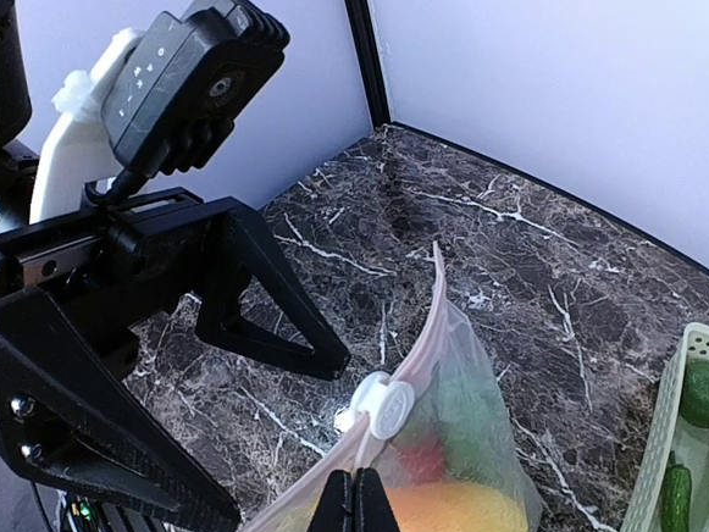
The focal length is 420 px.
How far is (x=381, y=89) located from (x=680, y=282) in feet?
2.098

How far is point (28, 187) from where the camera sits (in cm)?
12.8

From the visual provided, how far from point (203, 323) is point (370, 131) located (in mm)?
753

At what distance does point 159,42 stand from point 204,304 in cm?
12.6

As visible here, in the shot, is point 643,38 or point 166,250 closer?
point 166,250

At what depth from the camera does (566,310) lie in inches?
18.12

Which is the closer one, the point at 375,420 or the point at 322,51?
the point at 375,420

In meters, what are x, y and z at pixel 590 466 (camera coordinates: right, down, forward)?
(0.236, 0.199, 0.338)

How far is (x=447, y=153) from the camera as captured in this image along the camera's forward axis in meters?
0.704

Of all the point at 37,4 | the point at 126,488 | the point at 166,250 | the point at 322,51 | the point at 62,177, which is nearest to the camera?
the point at 126,488

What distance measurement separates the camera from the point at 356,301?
1.753 ft

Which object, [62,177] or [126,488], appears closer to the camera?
[126,488]

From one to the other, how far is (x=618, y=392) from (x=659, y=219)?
10.97 inches

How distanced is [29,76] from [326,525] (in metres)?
0.612

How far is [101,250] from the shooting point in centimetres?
12.7

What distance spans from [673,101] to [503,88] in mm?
266

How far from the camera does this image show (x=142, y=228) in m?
0.129

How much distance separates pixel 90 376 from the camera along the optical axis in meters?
0.081

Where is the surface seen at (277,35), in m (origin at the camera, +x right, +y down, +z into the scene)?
(-0.021, -0.063, 0.102)

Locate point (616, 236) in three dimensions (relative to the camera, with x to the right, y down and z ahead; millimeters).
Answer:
(372, -44, 513)

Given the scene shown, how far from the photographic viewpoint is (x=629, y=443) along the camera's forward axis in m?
0.340

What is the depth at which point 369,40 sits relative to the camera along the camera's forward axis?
2.343 ft

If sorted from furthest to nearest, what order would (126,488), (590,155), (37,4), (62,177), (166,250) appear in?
(590,155)
(37,4)
(166,250)
(62,177)
(126,488)
